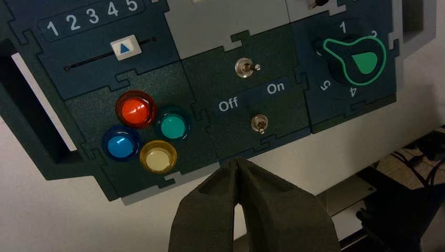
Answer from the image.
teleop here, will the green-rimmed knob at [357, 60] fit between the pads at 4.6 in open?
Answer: yes
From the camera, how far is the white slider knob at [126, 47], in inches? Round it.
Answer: about 6 in
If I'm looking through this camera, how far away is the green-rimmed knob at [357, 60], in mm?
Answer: about 194 mm
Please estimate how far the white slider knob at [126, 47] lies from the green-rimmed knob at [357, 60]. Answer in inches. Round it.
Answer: about 7 in
